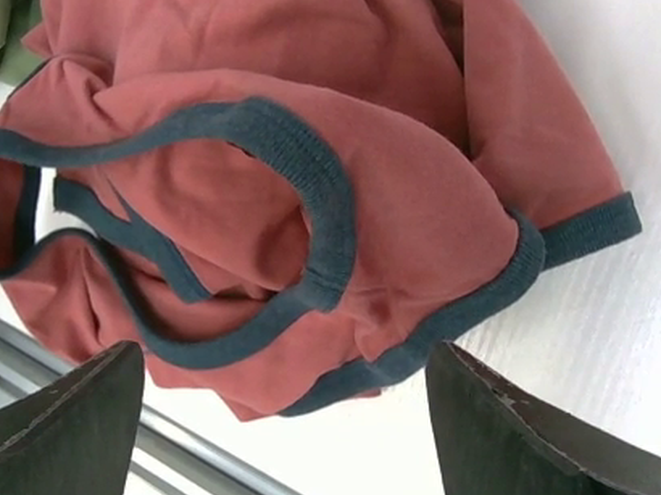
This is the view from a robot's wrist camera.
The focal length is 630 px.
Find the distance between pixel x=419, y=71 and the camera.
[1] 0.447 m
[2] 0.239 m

[2] 0.239 m

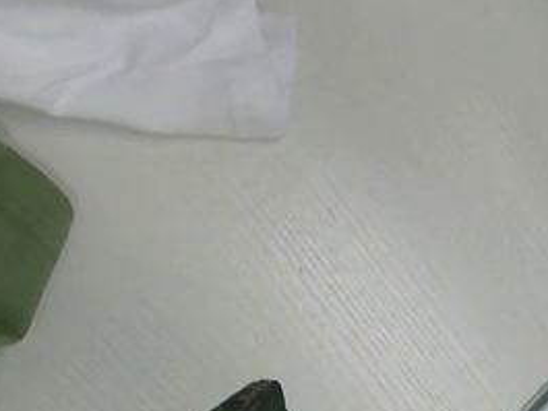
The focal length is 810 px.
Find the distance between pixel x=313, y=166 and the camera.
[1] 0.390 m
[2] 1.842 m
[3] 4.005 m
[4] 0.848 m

[1] 0.390 m

